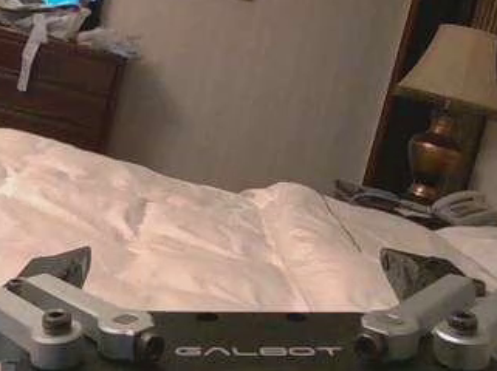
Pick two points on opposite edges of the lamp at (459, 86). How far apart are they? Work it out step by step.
Real span ≈ 58.2 cm
Endpoints: (409, 155), (496, 36)
Apparent span = √((496 − 409)² + (155 − 36)²) = 147 px
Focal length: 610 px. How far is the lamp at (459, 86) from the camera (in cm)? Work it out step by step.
Distance from the camera = focal length × real span ÷ apparent span = 610 × 58.2 ÷ 147 = 241.5 cm
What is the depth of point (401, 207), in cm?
224.8
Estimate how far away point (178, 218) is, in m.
1.286
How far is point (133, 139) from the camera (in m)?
3.732
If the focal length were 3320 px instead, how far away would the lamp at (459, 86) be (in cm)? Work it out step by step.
Distance from the camera = focal length × real span ÷ apparent span = 3320 × 58.2 ÷ 147 = 1314.4 cm
